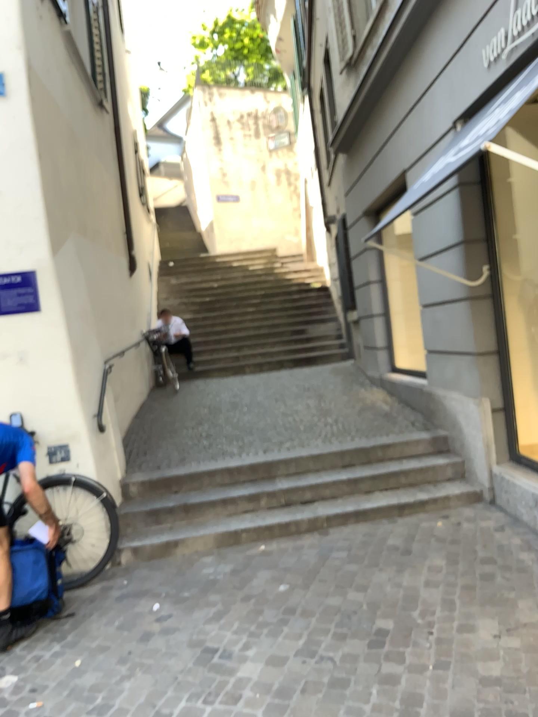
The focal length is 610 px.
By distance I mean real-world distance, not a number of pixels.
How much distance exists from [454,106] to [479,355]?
1752mm

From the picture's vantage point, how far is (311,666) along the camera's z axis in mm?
2658

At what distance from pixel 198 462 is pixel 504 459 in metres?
2.30

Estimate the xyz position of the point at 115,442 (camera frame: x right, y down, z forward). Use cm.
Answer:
(-122, 68, 477)

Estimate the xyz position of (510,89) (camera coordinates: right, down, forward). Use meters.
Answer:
(1.18, -1.32, 3.00)

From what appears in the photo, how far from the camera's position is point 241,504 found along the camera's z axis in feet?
14.9

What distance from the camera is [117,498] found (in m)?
4.57

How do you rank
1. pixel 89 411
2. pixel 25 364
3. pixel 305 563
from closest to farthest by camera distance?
pixel 305 563 < pixel 25 364 < pixel 89 411

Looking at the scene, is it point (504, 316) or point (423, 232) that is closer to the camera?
point (504, 316)

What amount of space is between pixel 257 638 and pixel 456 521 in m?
1.79

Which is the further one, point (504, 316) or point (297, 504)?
point (297, 504)

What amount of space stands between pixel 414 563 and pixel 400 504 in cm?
90

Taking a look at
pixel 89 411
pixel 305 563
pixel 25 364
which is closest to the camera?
pixel 305 563

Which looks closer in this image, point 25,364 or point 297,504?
point 25,364

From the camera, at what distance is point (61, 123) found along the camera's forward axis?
4.80 meters

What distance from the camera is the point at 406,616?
2975 millimetres

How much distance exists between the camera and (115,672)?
2828 millimetres

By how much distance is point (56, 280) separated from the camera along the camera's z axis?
409 cm

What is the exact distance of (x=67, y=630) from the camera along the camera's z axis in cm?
327

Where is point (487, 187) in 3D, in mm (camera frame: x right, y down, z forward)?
(1531, -1189, 4289)

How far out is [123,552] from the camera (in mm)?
4113

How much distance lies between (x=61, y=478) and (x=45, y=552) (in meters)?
0.70

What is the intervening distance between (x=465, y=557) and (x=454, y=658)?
1.02 metres
